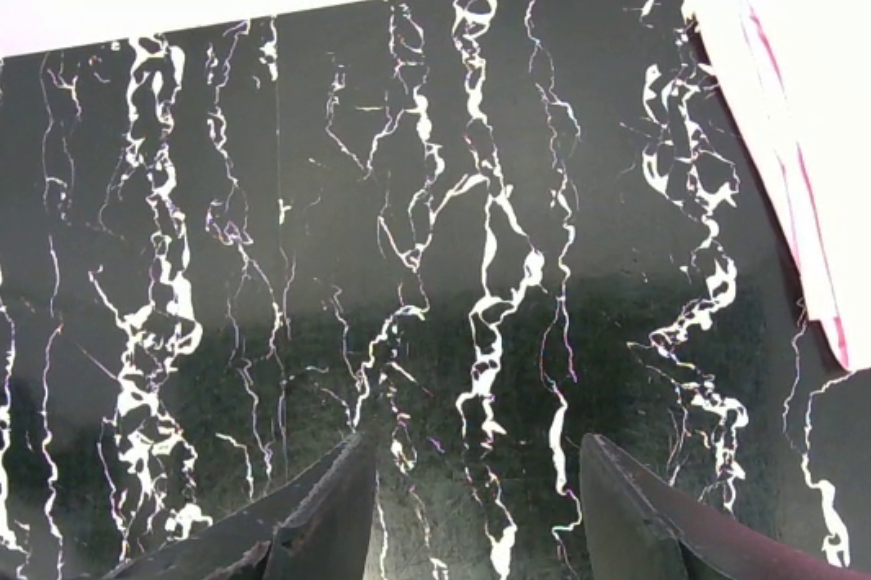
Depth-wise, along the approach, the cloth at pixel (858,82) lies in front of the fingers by 259 mm.
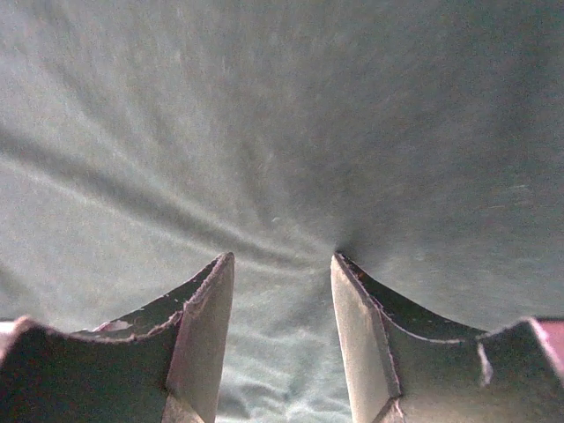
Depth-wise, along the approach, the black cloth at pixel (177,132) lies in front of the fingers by 41 mm.
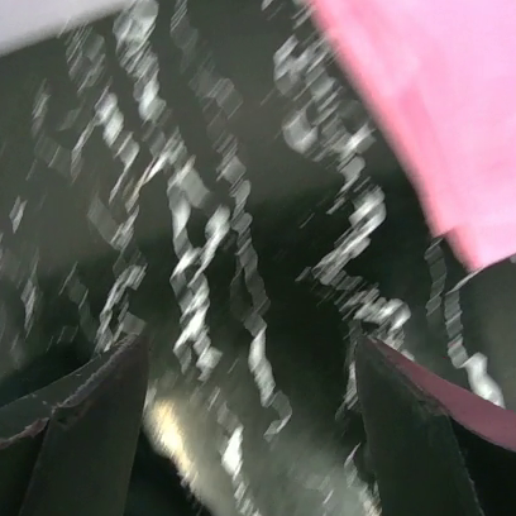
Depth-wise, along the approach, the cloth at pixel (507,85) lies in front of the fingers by 219 mm.
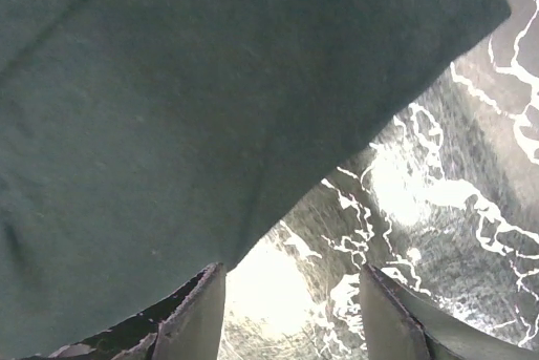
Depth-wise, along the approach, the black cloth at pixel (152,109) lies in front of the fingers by 99 mm.
